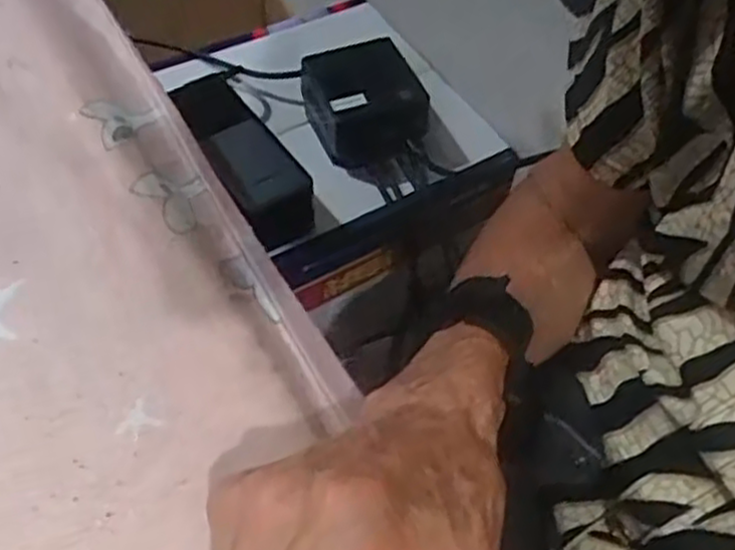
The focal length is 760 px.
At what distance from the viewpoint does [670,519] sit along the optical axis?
34.1cm

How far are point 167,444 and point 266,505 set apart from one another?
8.5 centimetres

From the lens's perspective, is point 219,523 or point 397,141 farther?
point 397,141

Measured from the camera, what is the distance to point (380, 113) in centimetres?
54.4

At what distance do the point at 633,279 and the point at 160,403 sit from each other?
25.0 centimetres

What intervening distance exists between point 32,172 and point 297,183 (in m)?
0.18

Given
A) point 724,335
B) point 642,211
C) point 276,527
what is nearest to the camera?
point 276,527

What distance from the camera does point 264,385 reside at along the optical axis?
289 mm

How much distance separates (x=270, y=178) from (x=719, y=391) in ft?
0.98

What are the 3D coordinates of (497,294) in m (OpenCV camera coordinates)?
(0.057, 0.009, 0.333)

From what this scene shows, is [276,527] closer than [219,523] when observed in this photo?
Yes

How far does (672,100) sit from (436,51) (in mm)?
1055

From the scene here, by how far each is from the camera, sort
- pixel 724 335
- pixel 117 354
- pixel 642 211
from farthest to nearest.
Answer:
pixel 642 211
pixel 724 335
pixel 117 354

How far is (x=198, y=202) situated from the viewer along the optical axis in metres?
0.35

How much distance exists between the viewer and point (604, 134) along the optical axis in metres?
0.35

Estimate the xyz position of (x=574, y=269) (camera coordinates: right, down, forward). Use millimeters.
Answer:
(109, -3, 401)

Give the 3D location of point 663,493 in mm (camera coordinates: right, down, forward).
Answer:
(134, 99, 344)

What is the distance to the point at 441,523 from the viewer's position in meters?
0.21

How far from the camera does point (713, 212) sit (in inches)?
11.59

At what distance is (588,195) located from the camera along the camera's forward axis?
399 mm

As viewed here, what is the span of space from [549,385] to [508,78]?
3.759ft

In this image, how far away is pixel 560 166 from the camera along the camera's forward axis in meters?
0.41

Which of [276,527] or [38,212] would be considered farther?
[38,212]
